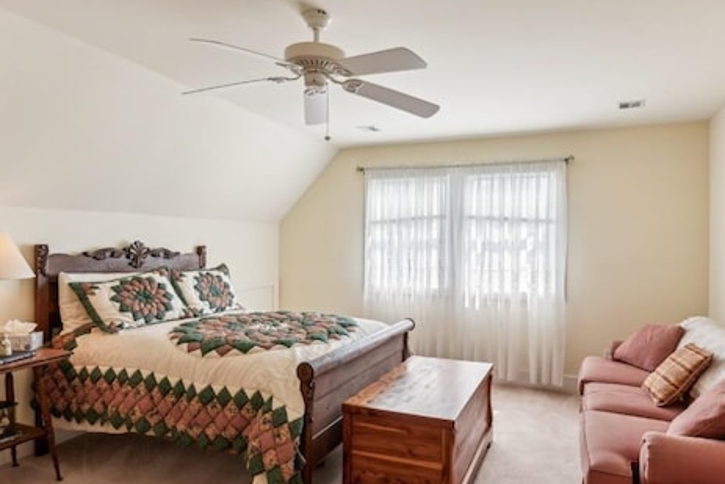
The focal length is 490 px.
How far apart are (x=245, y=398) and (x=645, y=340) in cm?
287

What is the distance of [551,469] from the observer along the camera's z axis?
3.08m

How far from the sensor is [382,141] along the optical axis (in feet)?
17.6

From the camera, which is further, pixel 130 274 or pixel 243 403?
pixel 130 274

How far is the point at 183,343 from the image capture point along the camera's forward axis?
3072 mm

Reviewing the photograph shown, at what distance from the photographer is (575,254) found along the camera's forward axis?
15.3 feet

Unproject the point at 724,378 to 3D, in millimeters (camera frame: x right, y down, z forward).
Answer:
(1966, 740, 2529)

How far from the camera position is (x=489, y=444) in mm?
3387

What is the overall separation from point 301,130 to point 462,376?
9.78ft

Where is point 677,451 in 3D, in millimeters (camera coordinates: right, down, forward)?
(1292, 861, 1925)

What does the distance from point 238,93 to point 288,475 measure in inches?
107

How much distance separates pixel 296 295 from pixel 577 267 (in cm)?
324

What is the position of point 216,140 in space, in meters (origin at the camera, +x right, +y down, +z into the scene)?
(-1.24, -0.88, 4.34)

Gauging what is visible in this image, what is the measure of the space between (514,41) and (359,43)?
86 centimetres

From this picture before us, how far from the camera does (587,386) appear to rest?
10.6 ft

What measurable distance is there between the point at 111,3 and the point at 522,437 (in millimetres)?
3680

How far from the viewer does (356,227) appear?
5708 mm

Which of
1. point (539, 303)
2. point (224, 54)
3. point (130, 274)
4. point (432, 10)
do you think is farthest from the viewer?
point (539, 303)

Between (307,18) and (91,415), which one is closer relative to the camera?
(307,18)

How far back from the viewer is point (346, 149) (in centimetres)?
572

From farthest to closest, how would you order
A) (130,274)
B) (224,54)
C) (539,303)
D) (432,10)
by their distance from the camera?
1. (539,303)
2. (130,274)
3. (224,54)
4. (432,10)

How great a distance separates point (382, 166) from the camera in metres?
5.50

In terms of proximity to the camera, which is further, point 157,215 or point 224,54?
point 157,215
